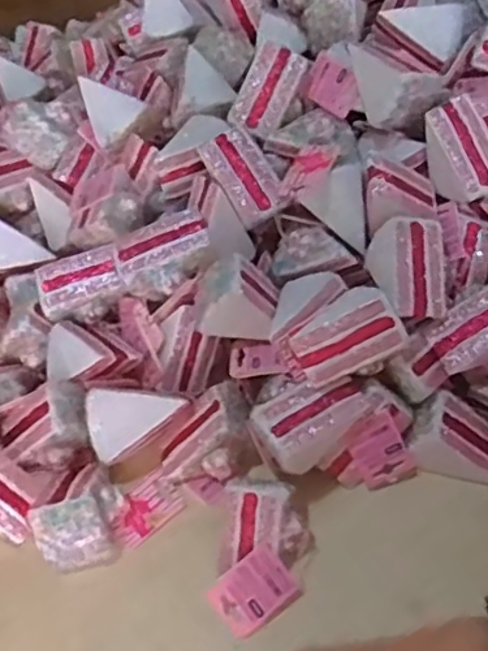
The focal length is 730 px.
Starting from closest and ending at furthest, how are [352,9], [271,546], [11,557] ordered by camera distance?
[271,546] < [11,557] < [352,9]

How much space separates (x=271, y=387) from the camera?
670mm

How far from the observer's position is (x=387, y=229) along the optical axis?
2.111 ft

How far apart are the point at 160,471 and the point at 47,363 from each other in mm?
158

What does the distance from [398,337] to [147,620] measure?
1.023 ft

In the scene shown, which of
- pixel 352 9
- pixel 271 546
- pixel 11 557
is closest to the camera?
pixel 271 546

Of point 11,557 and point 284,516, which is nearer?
point 284,516

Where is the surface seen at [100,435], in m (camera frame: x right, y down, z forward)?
(-0.124, 0.095, 0.671)

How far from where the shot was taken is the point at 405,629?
621 millimetres

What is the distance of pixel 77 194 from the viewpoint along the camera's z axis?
0.795 m

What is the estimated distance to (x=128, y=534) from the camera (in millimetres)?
676

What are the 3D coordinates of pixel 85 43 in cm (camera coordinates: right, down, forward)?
(-23.7, -42.5, 109.1)

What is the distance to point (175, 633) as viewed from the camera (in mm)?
622

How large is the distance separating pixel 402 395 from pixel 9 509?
35.8 centimetres

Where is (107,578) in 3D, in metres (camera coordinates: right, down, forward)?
(-0.115, 0.215, 0.665)

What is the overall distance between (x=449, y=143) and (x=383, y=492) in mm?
332

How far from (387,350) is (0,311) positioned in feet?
1.420

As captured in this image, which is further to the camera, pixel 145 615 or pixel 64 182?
pixel 64 182

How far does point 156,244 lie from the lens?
708 mm

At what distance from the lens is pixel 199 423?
26.69 inches

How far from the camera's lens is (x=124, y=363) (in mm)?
711

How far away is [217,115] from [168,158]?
8.2 cm
